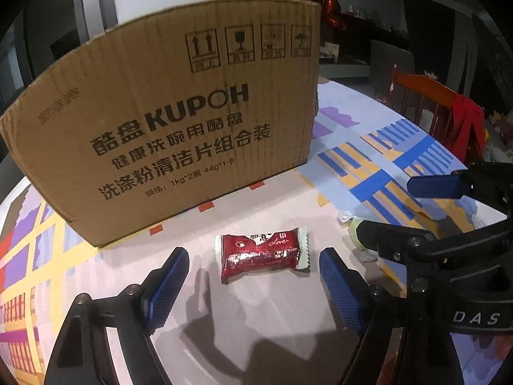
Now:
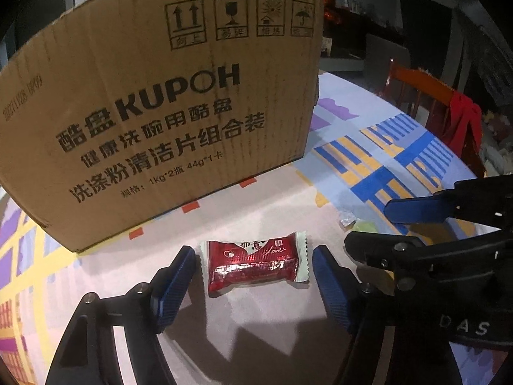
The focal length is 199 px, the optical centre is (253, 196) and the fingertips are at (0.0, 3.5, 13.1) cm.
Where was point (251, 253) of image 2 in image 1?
[259, 244]
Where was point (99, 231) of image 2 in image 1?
[123, 226]
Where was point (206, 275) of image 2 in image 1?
[219, 263]
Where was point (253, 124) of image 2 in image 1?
[261, 134]
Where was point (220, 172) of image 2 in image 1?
[233, 176]
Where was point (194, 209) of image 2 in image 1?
[209, 208]
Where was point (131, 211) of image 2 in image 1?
[153, 209]
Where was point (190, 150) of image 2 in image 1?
[207, 156]
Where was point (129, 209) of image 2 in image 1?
[151, 208]
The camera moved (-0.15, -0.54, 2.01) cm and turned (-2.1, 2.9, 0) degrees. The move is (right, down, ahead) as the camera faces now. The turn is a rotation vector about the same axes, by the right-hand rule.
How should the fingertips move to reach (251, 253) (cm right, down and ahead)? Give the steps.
Match in image 1: (259, 244)
Lens distortion: small
With the camera's turn undone = (259, 244) rotated by (2.1, -2.9, 0) degrees = (249, 236)
Parallax in y = 236 - 253 = -17 px
Pixels from centre = 236 - 196 = 40 px
Depth = (focal length * move down - pixels from centre * move ahead) / parallax = (199 * (-0.54) - 40 * 2.01) / (-17) = (-107.46 - 80.4) / (-17) = -187.86 / (-17) = 11.1 cm
Right of the camera = (x - centre x) * depth / focal length = (251 - 253) * 11.1 / 199 = -0.1 cm
Down from the camera = (y - centre y) * depth / focal length = (253 - 196) * 11.1 / 199 = 3.2 cm
From the fingertips = (right, down, depth) - fingertips = (-0.1, 3.2, 11.1) - (0.0, 3.5, 13.1) = (-0.1, -0.3, -2.0) cm
Between the fingers? yes
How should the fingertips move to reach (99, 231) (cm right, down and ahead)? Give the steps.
Match in image 1: (123, 226)
Lens distortion: too large to triangulate
Estimated depth ≈ 11.7 cm
Right of the camera ≈ -11.7 cm
Down from the camera ≈ 2.6 cm
From the fingertips = (right, down, depth) - fingertips = (-11.7, 2.6, 11.7) - (0.0, 3.5, 13.1) = (-11.7, -0.9, -1.4) cm
Between the fingers? no
